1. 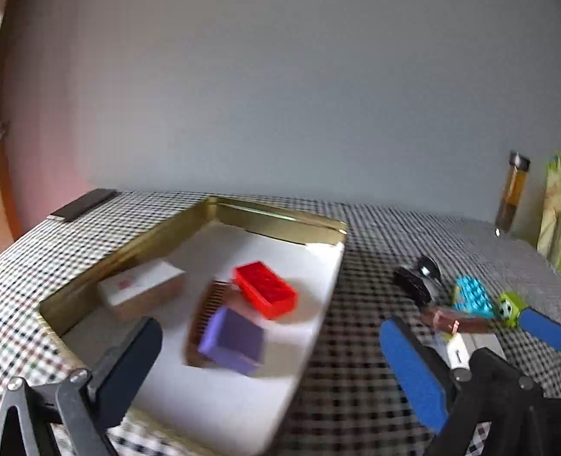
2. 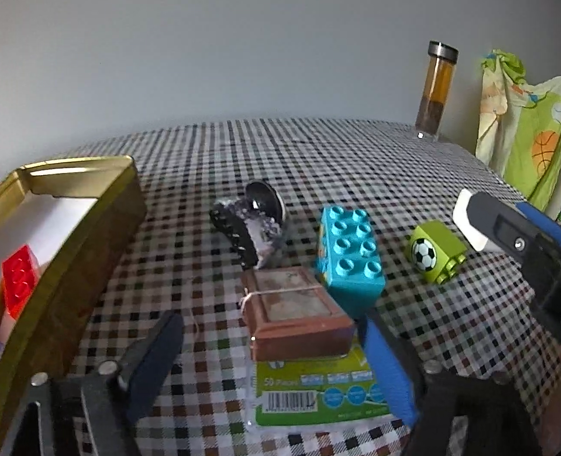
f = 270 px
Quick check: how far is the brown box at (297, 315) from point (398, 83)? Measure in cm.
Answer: 54
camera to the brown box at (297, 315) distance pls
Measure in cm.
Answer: 10
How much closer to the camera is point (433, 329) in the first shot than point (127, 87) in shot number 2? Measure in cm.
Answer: 10
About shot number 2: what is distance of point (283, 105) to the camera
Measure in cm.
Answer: 43
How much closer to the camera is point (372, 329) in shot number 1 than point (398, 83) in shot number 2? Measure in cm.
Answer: 23
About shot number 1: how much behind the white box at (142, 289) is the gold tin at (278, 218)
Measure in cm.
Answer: 15
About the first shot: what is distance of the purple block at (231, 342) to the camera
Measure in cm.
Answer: 16
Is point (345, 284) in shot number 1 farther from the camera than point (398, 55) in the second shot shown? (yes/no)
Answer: no
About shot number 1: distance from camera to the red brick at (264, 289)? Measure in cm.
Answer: 23
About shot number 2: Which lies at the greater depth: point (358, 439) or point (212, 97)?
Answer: point (212, 97)
